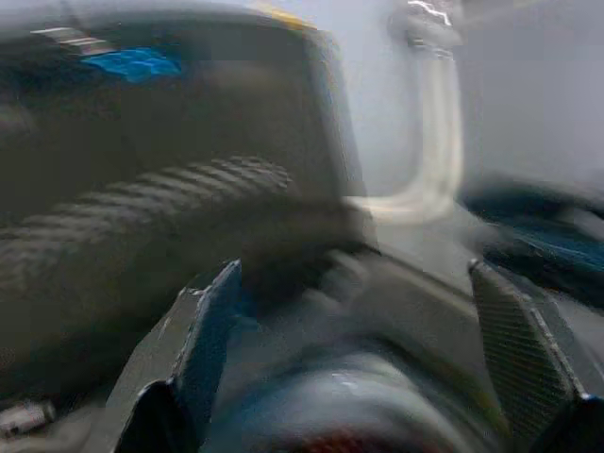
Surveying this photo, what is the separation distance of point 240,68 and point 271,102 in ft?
0.14

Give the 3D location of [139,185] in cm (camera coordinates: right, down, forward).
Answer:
(-14.3, -3.5, 32.7)

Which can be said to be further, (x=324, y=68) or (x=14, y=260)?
(x=324, y=68)

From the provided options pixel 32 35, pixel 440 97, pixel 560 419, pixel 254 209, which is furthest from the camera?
pixel 440 97

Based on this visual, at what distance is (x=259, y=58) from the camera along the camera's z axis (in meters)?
0.36

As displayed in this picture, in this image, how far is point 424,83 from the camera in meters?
0.59

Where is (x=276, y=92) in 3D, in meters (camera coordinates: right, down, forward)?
(-0.028, -0.131, 0.375)

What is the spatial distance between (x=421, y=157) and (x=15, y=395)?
0.56 m

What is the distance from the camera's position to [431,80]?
0.59 meters

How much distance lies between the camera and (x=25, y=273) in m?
0.30

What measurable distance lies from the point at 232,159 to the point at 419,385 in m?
0.29

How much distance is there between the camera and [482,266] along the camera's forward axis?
10.7cm

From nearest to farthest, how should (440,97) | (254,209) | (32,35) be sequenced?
(32,35) → (254,209) → (440,97)

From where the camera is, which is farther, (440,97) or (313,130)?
(440,97)

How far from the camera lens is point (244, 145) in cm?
36.9

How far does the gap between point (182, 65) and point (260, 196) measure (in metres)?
0.14

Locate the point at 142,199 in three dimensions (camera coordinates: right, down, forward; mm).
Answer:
(-142, -24, 332)

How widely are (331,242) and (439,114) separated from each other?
11.60 inches

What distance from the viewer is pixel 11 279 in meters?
0.29

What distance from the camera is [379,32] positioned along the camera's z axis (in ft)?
1.84

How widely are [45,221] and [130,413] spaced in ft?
0.96

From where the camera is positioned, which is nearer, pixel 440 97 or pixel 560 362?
pixel 560 362

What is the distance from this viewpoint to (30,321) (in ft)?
1.00
